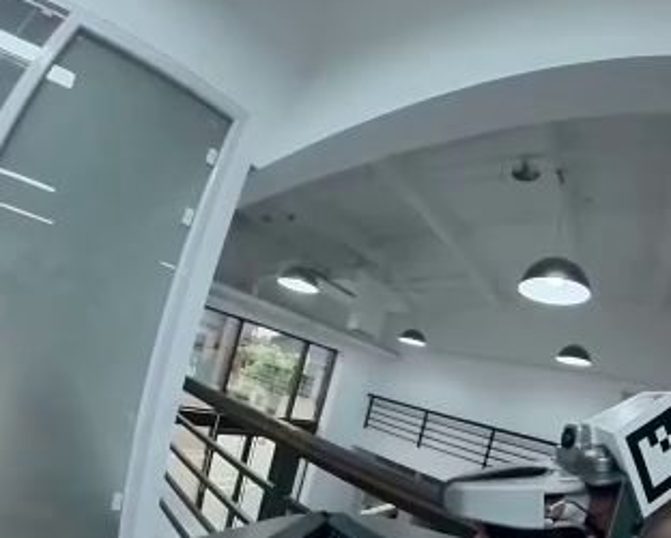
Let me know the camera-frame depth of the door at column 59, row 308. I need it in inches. Approximately 41 in
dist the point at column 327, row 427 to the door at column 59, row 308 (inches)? Approximately 258 in
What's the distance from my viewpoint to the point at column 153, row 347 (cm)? Approximately 131 cm
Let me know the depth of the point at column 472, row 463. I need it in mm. Approximately 5333 mm
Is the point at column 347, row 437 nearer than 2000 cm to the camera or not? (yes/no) Yes
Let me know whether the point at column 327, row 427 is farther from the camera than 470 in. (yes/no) No
